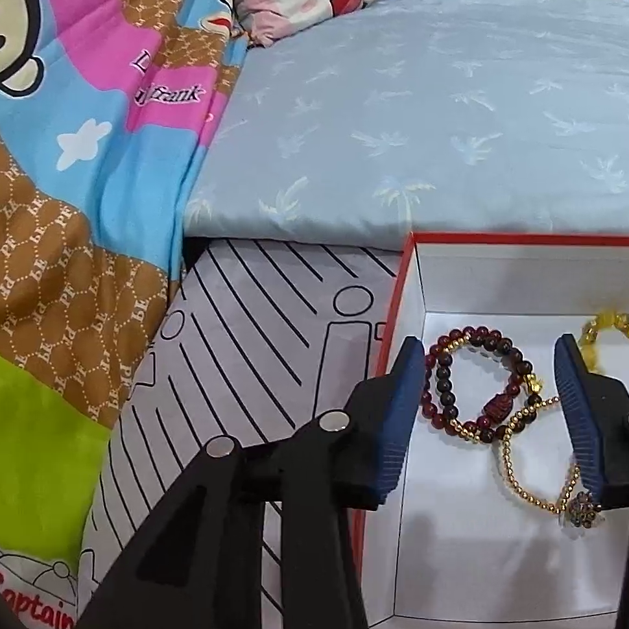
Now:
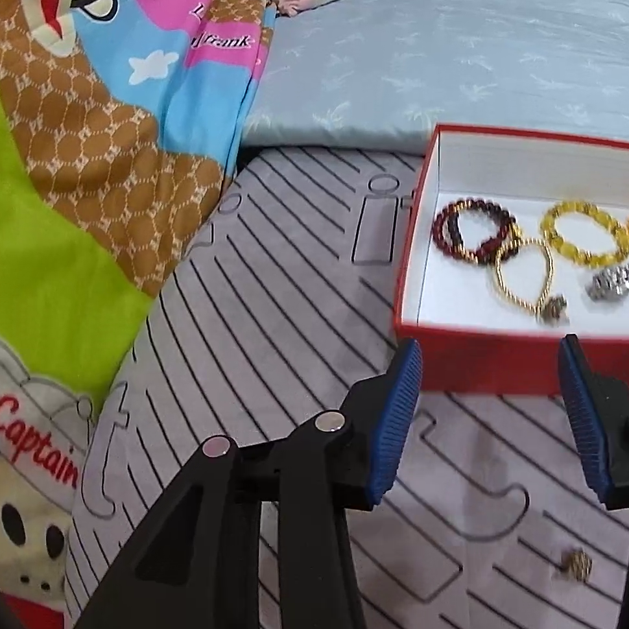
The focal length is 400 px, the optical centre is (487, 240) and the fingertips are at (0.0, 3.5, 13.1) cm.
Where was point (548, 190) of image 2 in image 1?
[574, 301]
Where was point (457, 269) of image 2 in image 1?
[451, 447]
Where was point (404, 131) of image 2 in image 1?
[375, 224]
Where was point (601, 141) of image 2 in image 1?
out of view
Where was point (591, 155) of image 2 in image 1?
[627, 257]
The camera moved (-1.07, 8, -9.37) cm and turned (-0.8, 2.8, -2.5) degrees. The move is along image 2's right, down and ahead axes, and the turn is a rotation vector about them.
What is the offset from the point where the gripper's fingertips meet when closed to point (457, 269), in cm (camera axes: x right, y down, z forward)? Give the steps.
In image 1: (451, 447)
Lens distortion: too large to triangulate
Depth ~ 27.4 cm
Right of the camera = (x - centre x) * depth / focal length = (457 - 487) * 27.4 / 400 = -2.1 cm
Down from the camera = (y - centre y) * depth / focal length = (269 - 240) * 27.4 / 400 = 2.0 cm
From the fingertips = (right, down, depth) - fingertips = (-2.1, 2.0, 27.4) - (0.0, 3.5, 13.1) = (-2.1, -1.5, 14.3) cm
If I closed now, would that point be between the fingertips? no
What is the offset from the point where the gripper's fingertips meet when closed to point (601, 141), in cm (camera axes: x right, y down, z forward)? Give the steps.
In image 1: out of view, so can't triangulate
Depth ~ 30.2 cm
Right of the camera ~ 9.1 cm
Down from the camera ~ -7.9 cm
From the fingertips = (right, down, depth) - fingertips = (9.1, -7.9, 30.2) - (0.0, 3.5, 13.1) = (9.1, -11.4, 17.1) cm
If I closed now, would that point be between the fingertips? no
